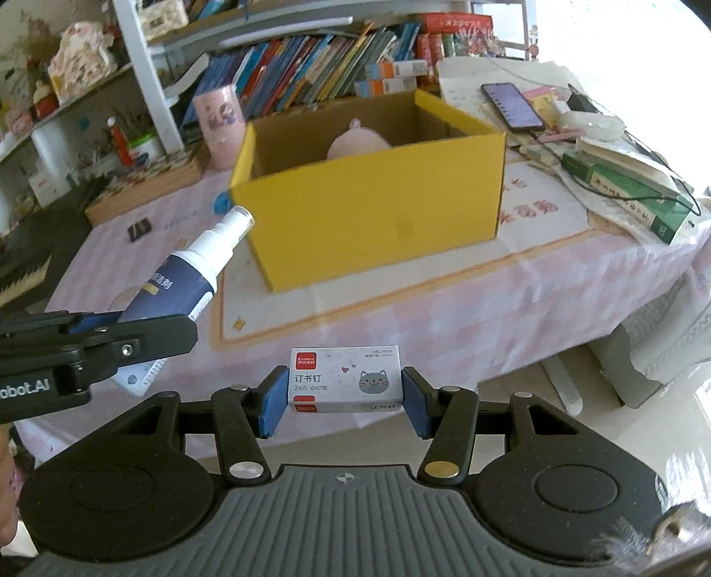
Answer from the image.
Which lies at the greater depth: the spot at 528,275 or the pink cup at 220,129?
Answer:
The pink cup at 220,129 lies farther out.
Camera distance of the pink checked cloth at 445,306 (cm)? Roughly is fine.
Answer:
Somewhere near 28 centimetres.
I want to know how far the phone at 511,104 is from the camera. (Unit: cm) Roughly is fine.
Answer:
49 centimetres, roughly.
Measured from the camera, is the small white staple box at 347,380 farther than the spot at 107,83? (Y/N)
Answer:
N.
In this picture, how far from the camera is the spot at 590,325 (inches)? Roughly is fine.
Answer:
Roughly 14 inches from the viewpoint.
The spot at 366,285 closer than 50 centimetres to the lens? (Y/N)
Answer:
Y.
